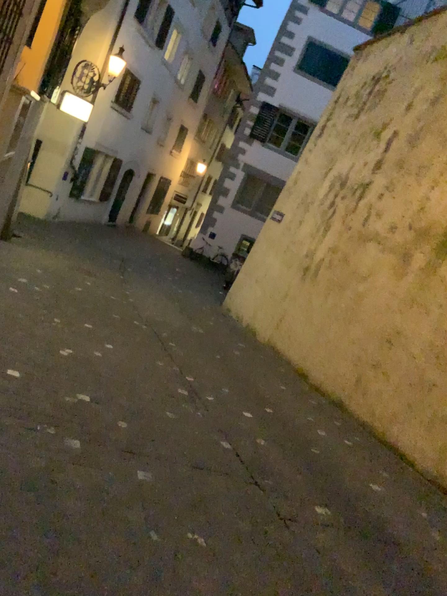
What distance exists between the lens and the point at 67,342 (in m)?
4.67

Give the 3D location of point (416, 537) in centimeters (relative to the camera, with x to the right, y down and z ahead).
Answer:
(137, 173, 349)

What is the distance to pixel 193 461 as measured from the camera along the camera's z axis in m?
3.36

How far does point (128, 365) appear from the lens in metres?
4.89

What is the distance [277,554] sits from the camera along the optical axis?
2623 mm

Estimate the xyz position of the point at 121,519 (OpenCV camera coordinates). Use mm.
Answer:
(-474, 1060, 2311)

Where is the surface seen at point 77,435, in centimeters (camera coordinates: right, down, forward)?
(-87, 85, 294)

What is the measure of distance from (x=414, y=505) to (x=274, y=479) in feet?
4.65

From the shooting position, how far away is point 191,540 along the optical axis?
7.86 feet

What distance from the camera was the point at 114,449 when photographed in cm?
299

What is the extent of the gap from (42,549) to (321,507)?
6.93 ft

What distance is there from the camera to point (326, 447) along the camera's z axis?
15.9ft

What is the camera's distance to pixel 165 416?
396 centimetres

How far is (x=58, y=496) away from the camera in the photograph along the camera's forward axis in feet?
7.42
